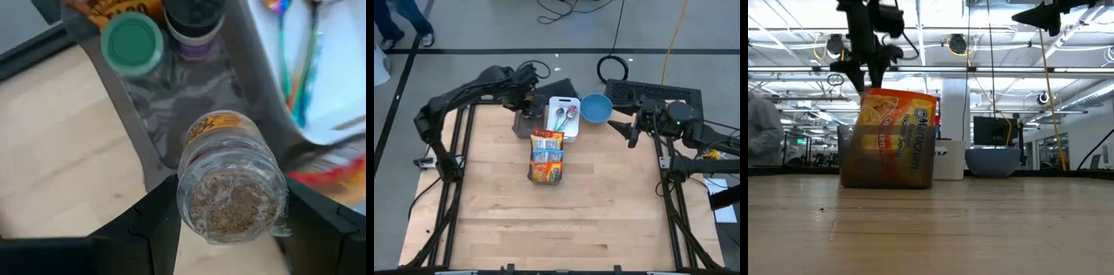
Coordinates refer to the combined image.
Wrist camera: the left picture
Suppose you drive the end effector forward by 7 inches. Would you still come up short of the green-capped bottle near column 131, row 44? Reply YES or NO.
NO
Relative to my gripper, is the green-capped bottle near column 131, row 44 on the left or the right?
Left
